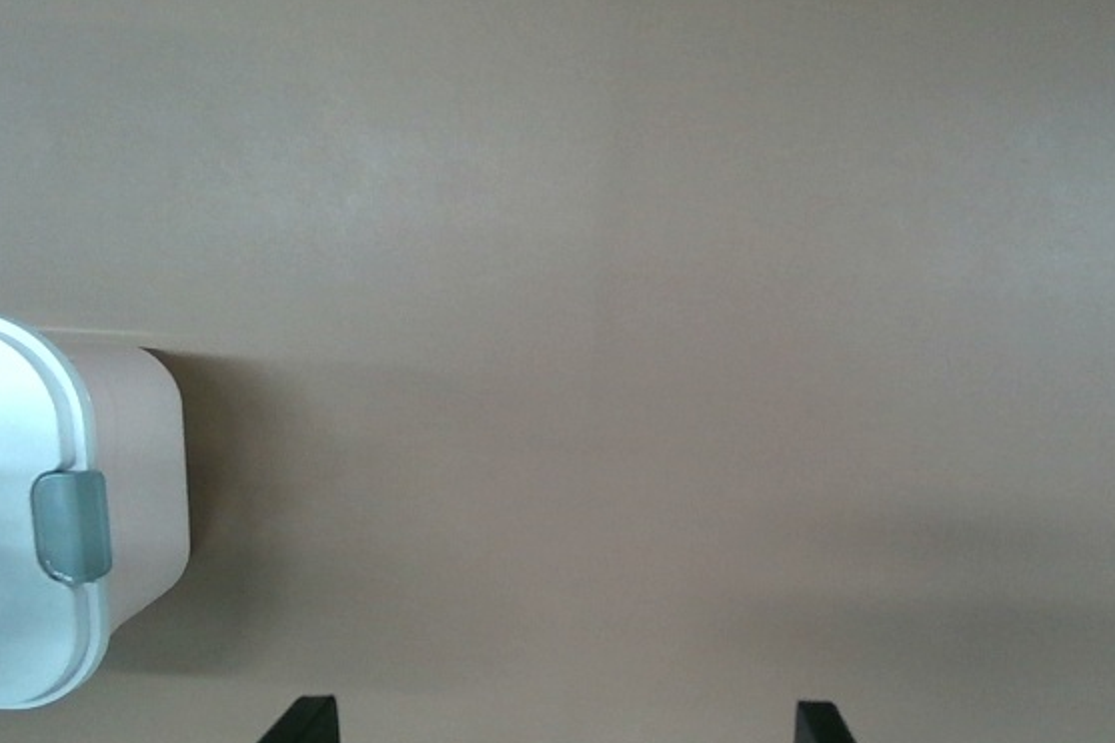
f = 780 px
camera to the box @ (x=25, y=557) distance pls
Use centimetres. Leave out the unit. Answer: 42.9
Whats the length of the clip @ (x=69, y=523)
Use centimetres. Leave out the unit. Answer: 6.5
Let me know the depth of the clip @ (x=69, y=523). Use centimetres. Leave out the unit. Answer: 42.1
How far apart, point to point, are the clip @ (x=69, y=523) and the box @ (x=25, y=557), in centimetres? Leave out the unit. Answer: 3.8
